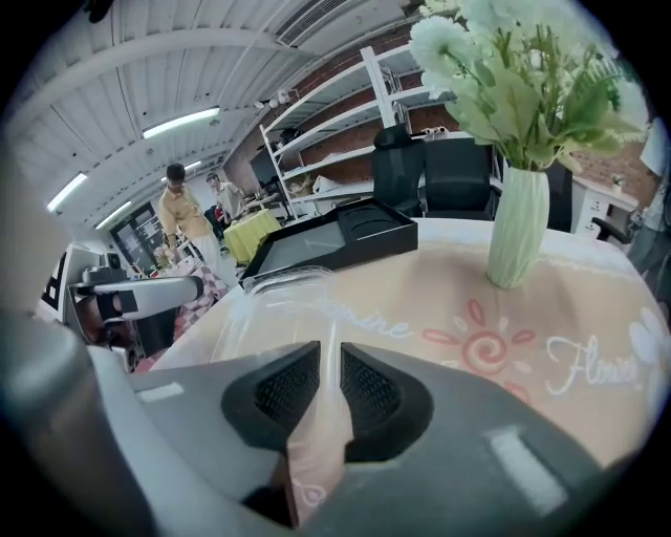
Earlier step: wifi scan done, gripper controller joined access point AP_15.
Depth to the surface at column 215, row 156, please. (Unit: meters)
Answer:
3.88
Okay, how far behind the black rectangular plastic tray near column 314, row 246 does the surface at column 324, row 136 sit (meters)?
Answer:
1.72
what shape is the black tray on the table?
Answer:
Rectangular
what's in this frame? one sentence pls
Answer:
A wrist-camera view of a gripper over a table with a patterned cloth, with a black tray, a clear plastic item and a vase of flowers on it, in a workshop-like room with people in the background.
How far does the surface at column 329, row 194 lie from the point of view of this shot (meters)?
Answer:
2.07
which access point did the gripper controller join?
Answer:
AP_15
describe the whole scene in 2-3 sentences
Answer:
A gripper with dark textured pads points over a table covered by a peach cloth printed with flowers and lettering. On the table are a black tray, a clear plastic item and a pale green vase of white flowers. Behind it are black office chairs, white shelving against a brick wall, another robot arm on the left and people standing near a table with a yellow-green cloth.
